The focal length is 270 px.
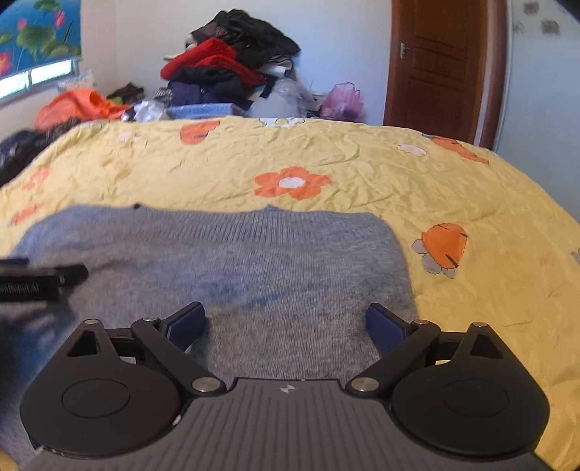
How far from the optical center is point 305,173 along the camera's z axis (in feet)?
1.165

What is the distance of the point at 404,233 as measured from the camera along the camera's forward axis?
0.239 m

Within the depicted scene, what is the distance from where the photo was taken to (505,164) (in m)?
0.447

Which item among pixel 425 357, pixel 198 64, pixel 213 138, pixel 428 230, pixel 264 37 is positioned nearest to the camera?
pixel 425 357

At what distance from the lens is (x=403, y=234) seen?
0.781ft

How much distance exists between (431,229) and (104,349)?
0.266m

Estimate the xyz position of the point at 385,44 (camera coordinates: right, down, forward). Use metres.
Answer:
(0.798, -1.610, 1.652)

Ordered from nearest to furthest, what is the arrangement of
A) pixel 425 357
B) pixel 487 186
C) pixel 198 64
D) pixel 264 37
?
pixel 425 357, pixel 487 186, pixel 198 64, pixel 264 37

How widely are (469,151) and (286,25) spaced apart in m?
2.009

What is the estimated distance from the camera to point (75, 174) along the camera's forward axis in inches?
15.05

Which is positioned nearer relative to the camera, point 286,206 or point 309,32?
point 286,206

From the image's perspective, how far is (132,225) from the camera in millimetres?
244

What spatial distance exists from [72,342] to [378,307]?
0.133 m

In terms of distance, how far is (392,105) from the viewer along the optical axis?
192.3cm

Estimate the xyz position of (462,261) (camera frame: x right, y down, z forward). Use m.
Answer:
(0.156, 0.017, 0.203)

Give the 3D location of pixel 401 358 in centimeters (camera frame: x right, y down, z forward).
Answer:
(3.2, 3.2, 6.6)

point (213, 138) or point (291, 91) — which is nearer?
point (213, 138)

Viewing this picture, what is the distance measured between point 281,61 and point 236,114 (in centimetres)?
124.7

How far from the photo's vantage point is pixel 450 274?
0.193 m

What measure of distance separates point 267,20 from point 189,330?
243.0 cm

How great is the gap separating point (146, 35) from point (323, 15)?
1681 millimetres

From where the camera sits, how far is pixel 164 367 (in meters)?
0.060

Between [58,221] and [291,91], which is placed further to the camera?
[291,91]
